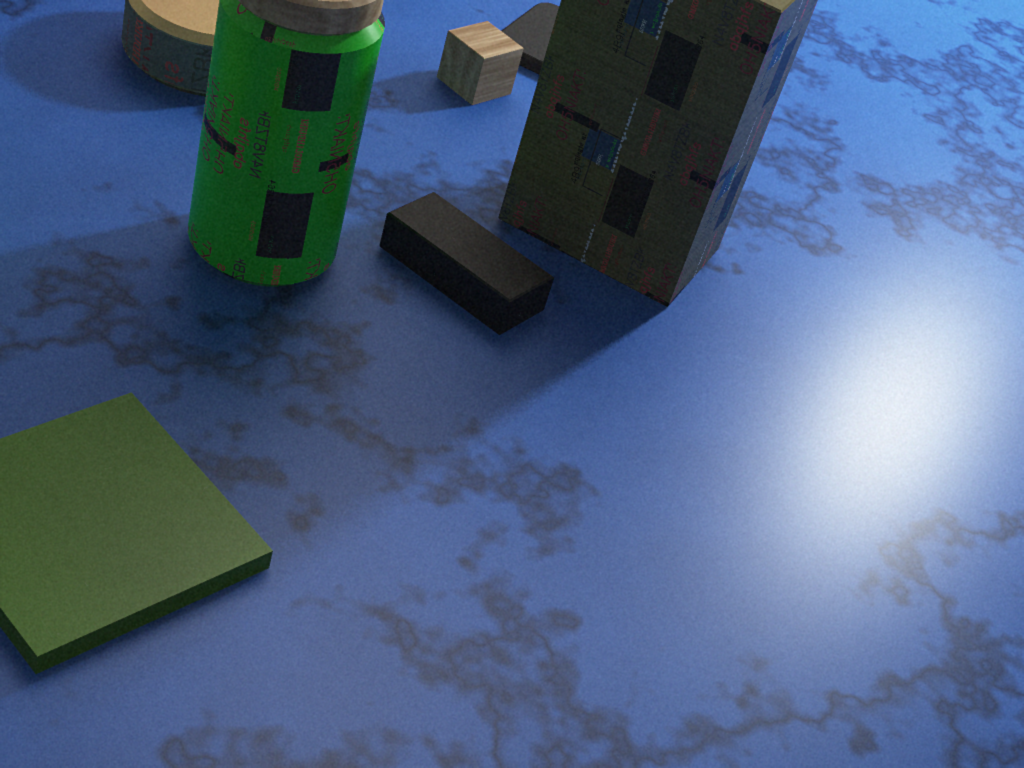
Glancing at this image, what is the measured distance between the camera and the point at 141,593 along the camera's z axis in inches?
21.91

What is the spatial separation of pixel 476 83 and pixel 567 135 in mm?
124

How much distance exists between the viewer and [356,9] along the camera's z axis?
24.74 inches

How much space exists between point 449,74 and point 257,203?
0.225 m

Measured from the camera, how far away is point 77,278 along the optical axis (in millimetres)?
685

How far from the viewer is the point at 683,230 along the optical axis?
2.440 ft

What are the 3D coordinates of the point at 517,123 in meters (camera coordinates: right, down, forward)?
(0.003, -0.137, 0.861)

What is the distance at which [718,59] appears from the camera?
0.693 meters

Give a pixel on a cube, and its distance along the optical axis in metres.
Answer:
[479,62], 0.849 metres

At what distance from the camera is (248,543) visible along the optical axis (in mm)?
585

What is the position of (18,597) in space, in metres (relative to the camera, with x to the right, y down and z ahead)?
(-0.163, 0.071, 0.543)

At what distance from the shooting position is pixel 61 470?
590 mm

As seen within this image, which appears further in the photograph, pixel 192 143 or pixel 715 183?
pixel 192 143

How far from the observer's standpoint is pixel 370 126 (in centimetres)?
82.5

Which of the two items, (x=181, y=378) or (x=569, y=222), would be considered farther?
(x=569, y=222)

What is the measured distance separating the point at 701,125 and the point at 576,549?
0.659 ft

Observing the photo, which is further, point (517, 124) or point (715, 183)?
point (517, 124)

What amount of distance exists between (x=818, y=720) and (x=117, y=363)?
0.996 ft
